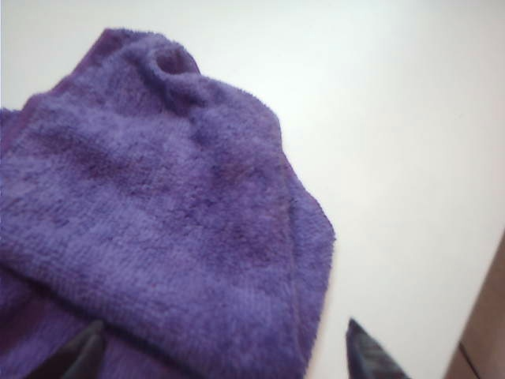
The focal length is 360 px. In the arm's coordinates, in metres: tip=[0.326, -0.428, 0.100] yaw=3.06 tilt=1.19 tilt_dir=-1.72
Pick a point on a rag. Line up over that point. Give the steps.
Rag: at (158, 214)
Where the gripper would land: (216, 357)
Offset right in the picture: about -0.030 m
Offset up in the picture: about 0.060 m
Picture right, in the arm's axes = (cos(yaw), sin(yaw)) = (cos(3.06), sin(3.06)) = (-0.997, 0.082)
Picture up, in the arm's axes = (-sin(yaw), cos(yaw)) = (-0.082, -0.997)
Move = offset right * picture right + offset up * picture up = -0.030 * (-0.997, 0.082) + 0.060 * (-0.082, -0.997) = (0.025, -0.062) m
New position = tip + move = (0.326, -0.428) + (0.025, -0.062) = (0.351, -0.490) m
Length of the move = sqrt(0.025^2 + (-0.062)^2) = 0.067 m
Lined up before the move (within 0.02 m)? 0.067 >= 0.02, so no
